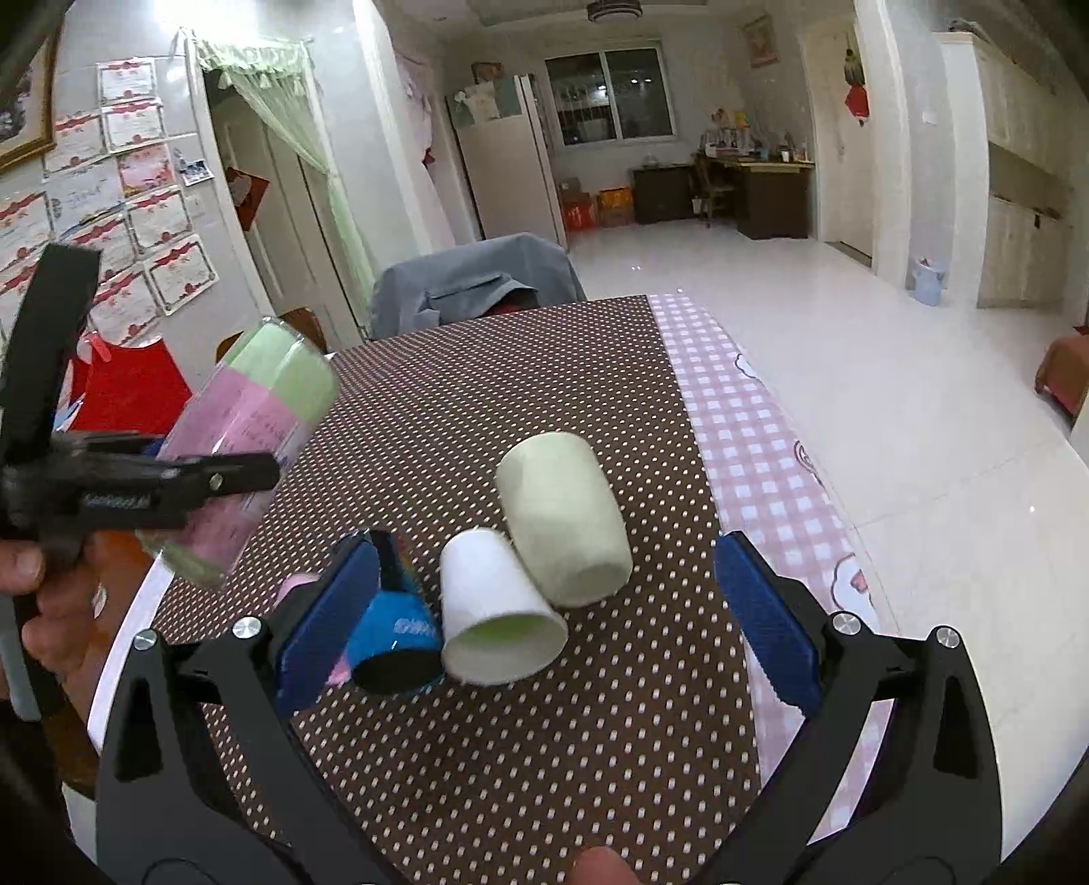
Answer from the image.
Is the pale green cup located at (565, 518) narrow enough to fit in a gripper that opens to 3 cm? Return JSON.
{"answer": false}

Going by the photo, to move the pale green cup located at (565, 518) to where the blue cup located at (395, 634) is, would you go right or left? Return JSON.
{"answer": "left"}

